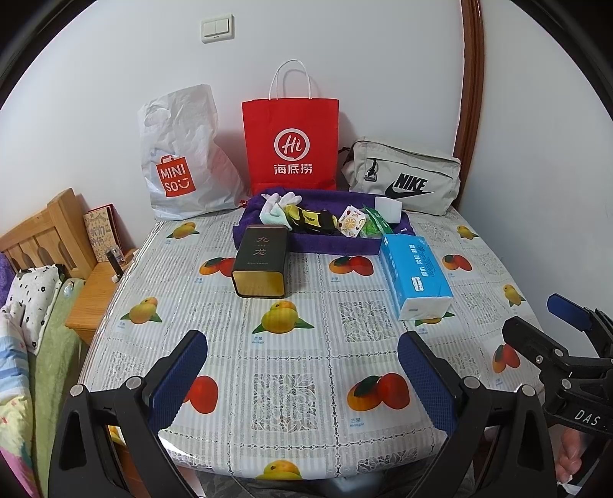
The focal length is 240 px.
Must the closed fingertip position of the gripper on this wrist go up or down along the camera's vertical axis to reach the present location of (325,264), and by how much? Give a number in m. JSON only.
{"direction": "up", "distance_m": 0.037}

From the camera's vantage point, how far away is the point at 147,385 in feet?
0.199

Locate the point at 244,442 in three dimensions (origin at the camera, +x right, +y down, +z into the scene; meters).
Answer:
(-0.068, 0.206, 0.212)

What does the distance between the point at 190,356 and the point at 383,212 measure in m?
0.519

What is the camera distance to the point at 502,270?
0.428m

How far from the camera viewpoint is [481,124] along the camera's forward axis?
523 mm

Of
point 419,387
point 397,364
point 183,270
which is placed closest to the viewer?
point 419,387

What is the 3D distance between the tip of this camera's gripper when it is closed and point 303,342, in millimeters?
202

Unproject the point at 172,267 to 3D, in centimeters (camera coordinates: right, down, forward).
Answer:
(-26.5, 0.2, 42.9)

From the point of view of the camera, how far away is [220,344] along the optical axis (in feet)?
1.017

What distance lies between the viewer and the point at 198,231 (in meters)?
0.516

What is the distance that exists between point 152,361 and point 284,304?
23.0cm

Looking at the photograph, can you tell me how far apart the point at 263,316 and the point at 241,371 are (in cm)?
9.6

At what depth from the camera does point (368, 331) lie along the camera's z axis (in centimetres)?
33.0

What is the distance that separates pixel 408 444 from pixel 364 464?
0.195 feet

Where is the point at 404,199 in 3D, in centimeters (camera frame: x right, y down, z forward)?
(27.4, -18.2, 57.8)

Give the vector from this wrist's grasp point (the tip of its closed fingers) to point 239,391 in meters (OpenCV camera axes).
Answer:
(-0.080, 0.124, 0.132)

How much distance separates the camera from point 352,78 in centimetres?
50.7

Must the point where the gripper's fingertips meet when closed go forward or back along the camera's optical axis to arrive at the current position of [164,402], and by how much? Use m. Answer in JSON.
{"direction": "back", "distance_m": 0.069}

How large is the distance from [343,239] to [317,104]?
32.9cm

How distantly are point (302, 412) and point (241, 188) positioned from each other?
546 mm

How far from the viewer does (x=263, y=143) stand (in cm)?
51.4

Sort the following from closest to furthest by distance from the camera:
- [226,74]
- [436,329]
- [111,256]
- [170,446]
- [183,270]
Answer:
[170,446]
[436,329]
[183,270]
[226,74]
[111,256]

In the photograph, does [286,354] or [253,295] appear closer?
[286,354]

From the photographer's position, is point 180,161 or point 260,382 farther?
point 180,161

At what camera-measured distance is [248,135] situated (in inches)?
19.67

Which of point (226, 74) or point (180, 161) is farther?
point (226, 74)
